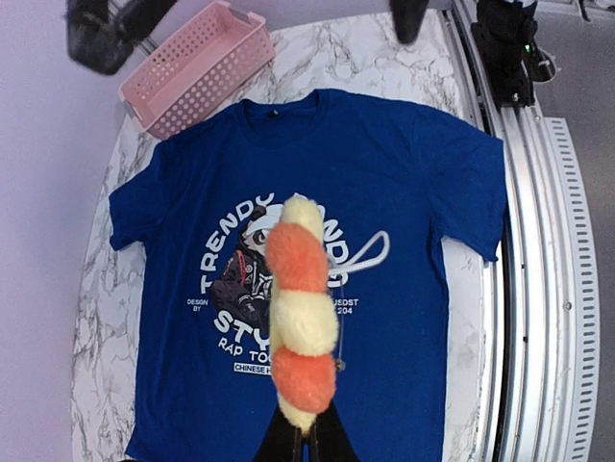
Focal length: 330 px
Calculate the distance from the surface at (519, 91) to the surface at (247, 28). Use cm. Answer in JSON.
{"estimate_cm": 50.5}

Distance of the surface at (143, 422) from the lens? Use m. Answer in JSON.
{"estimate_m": 0.420}

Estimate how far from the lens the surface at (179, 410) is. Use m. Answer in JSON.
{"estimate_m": 0.410}

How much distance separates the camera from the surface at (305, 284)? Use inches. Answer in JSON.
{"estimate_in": 2.7}

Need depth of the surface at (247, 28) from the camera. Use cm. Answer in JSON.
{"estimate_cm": 56.0}

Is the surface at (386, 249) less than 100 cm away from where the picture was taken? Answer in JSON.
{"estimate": true}

